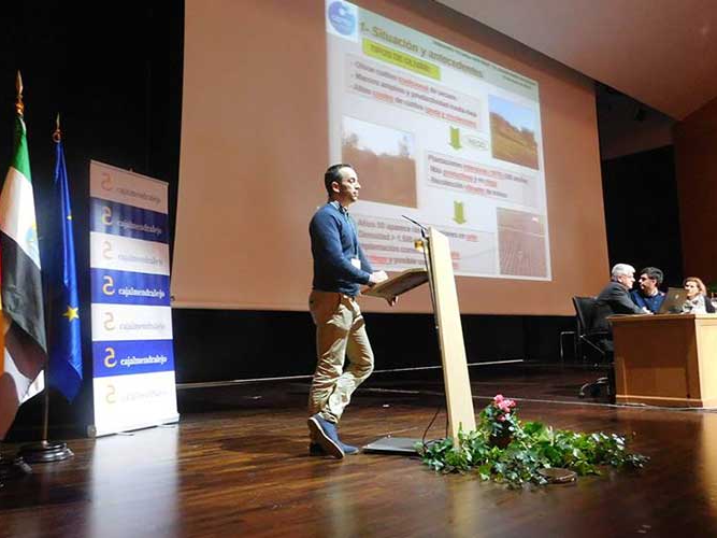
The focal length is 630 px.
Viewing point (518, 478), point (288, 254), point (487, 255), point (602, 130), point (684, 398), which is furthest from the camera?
point (602, 130)

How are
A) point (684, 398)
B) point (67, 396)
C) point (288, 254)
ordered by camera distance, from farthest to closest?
point (288, 254), point (684, 398), point (67, 396)

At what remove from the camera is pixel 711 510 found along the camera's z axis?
1.99 metres

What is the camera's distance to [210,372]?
259 inches

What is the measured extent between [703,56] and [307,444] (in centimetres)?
917

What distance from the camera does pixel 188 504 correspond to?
221 cm

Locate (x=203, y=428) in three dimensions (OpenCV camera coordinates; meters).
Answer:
(-0.99, 1.03, 4.03)

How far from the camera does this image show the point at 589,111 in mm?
9324

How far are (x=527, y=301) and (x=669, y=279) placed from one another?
4.72 metres

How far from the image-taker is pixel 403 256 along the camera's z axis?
19.9 feet

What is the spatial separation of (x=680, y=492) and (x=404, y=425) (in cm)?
198

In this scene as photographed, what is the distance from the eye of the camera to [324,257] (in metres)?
3.02

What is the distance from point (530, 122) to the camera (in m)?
8.02

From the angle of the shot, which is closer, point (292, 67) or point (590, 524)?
point (590, 524)

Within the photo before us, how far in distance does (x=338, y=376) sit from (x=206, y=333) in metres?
3.75

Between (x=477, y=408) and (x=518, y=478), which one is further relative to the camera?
(x=477, y=408)

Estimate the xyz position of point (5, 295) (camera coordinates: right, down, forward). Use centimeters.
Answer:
(-159, 12, 284)

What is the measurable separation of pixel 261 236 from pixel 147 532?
138 inches

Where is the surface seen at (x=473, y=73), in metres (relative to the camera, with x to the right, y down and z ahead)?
(1.34, -2.27, 7.28)

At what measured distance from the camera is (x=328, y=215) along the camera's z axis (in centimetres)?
306

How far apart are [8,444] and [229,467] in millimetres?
1609

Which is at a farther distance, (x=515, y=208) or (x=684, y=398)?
(x=515, y=208)

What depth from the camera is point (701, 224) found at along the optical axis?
1049cm
